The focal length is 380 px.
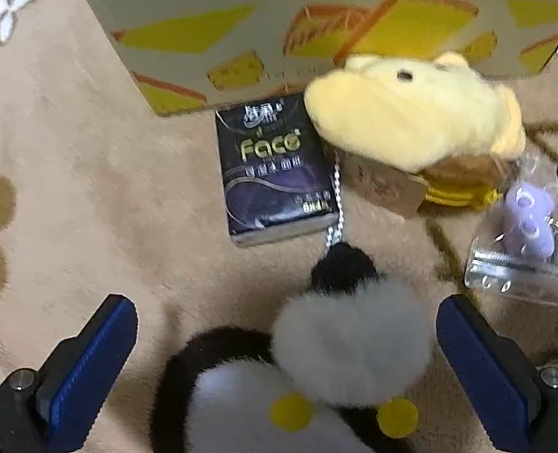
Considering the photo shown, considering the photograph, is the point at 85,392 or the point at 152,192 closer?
the point at 85,392

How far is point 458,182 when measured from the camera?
0.456ft

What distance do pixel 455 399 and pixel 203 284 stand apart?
12.9 cm

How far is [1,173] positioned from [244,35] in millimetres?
174

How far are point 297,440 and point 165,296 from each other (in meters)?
0.087

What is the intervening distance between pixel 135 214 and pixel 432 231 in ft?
0.472

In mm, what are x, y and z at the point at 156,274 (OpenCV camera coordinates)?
(-57, 23, 169)

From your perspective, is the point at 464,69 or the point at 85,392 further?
the point at 464,69

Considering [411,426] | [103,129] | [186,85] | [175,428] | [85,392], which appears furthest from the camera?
[103,129]

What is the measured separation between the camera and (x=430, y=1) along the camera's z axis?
5.10 inches

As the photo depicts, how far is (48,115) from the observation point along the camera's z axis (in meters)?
0.198

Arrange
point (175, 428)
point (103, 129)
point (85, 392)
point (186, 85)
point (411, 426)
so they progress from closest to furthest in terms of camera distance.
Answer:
point (85, 392) < point (411, 426) < point (175, 428) < point (186, 85) < point (103, 129)

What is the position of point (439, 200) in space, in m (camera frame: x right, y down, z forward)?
(0.067, -0.010, 0.147)

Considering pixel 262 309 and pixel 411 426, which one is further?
pixel 262 309

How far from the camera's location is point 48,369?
0.072m

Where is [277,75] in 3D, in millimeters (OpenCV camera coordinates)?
(-1, -73, 173)

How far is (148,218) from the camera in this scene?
0.578 feet

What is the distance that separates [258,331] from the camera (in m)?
0.160

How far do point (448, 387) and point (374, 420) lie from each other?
3.7 cm

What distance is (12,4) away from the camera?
0.239m

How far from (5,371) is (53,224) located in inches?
3.45

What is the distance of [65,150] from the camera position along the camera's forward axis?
7.47 inches

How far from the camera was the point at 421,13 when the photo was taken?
0.449 feet
